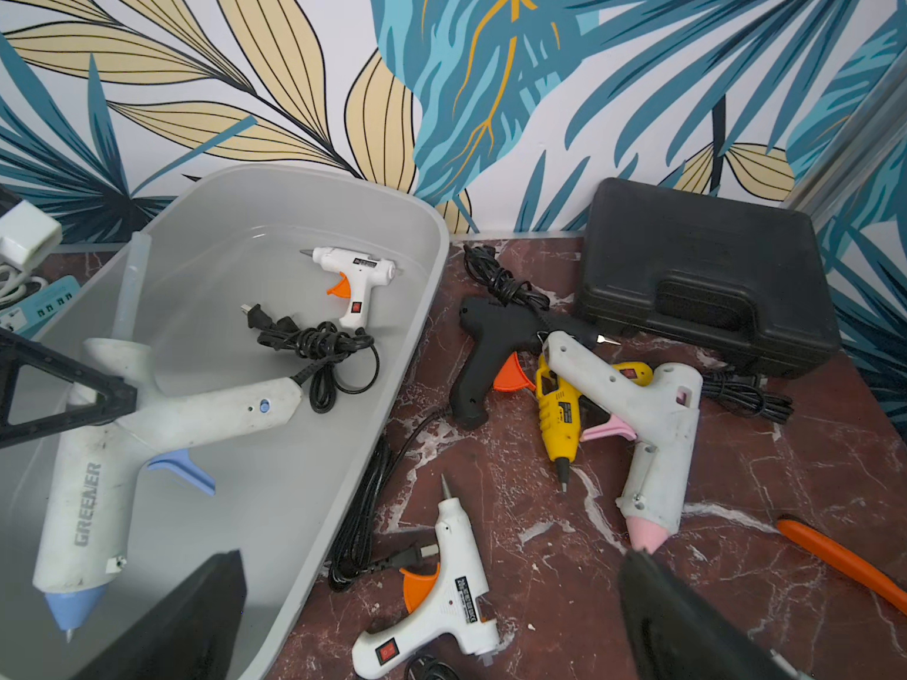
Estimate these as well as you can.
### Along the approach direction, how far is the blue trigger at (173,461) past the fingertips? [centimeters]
16.4 cm or so.

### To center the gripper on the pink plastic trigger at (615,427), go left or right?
For the pink plastic trigger at (615,427), it's right.

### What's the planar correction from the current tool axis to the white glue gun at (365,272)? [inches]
The sideways and vertical offset from the gripper's axis to the white glue gun at (365,272) is 3.1 in to the left and 2.0 in down.

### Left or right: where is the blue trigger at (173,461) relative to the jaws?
Left!

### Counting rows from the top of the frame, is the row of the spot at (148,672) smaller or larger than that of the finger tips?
The row number is larger for the spot at (148,672).

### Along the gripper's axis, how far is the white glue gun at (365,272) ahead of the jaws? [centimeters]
Around 40.0 cm to go.

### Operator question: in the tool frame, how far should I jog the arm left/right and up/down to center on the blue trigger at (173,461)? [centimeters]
Aligning the claw with the blue trigger at (173,461) in the gripper's frame takes 19.1 cm to the left and 11.5 cm down.

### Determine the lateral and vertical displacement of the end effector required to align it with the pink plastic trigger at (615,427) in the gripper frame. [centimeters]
It's 17.0 cm to the right and 13.5 cm down.

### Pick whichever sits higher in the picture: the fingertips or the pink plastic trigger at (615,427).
The pink plastic trigger at (615,427) is higher in the picture.

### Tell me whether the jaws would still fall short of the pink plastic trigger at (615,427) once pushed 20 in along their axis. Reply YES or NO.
NO

